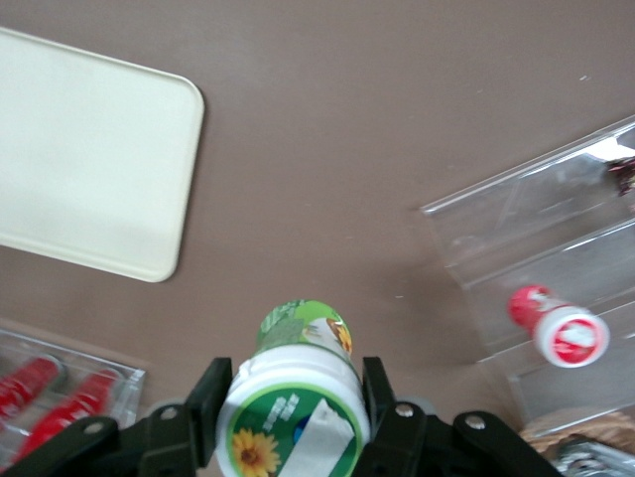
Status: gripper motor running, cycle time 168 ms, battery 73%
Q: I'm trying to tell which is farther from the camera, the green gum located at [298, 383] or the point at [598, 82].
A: Farther: the point at [598, 82]
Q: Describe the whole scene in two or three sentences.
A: A black gripper holds a white and green container above a brownish-grey surface. A pale, flat tray with rounded corners lies at the upper left, and a clear plastic holder on the right has a red and white container in it. More red items sit in another clear holder at the lower left.
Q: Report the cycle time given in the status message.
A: The cycle time is 168 ms.
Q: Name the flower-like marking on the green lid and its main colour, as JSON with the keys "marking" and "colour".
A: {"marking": "flower", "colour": "yellow"}
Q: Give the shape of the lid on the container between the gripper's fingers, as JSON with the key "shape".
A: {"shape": "round"}
